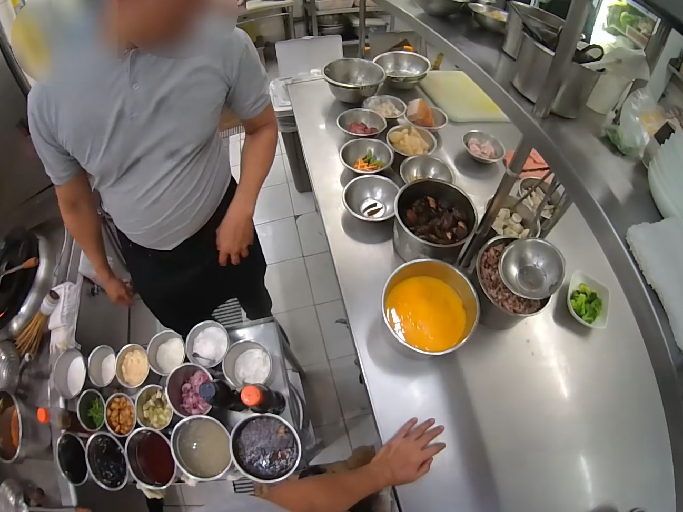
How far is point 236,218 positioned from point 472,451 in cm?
75.8

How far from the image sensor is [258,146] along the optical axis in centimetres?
74.9

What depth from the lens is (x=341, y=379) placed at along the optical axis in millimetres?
1514

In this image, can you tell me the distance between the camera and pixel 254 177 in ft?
2.447

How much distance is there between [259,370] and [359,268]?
1.186 ft

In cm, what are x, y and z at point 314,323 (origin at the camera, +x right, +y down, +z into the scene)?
(-14.1, 35.1, 166.5)

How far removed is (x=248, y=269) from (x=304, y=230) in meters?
0.833

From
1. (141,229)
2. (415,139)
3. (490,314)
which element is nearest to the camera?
(141,229)

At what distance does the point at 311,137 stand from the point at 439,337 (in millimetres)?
819

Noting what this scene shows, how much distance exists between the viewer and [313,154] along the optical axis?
1.068 m

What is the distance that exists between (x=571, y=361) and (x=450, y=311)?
1.300 ft

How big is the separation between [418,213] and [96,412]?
3.584ft

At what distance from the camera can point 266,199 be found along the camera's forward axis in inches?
84.88

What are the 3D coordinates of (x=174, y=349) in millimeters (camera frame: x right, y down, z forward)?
(-466, 251, 786)

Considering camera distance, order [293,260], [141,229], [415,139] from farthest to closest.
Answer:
[293,260], [415,139], [141,229]

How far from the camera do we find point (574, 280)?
720mm

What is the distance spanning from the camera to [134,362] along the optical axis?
74.4 cm

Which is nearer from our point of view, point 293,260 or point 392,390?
point 392,390

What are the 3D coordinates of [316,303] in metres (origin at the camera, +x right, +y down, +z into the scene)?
(-0.135, 0.257, 1.736)

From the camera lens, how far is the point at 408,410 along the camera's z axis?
62.0cm

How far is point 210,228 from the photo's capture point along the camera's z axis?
746mm

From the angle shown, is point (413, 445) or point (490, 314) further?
point (490, 314)

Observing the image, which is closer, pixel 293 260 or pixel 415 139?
pixel 415 139
